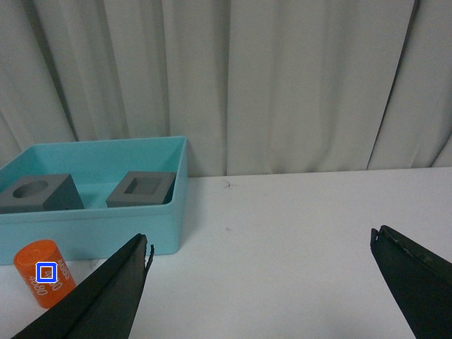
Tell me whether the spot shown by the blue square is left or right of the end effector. left
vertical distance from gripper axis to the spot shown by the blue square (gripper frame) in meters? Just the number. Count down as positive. 0.201
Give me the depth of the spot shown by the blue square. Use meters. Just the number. 0.333
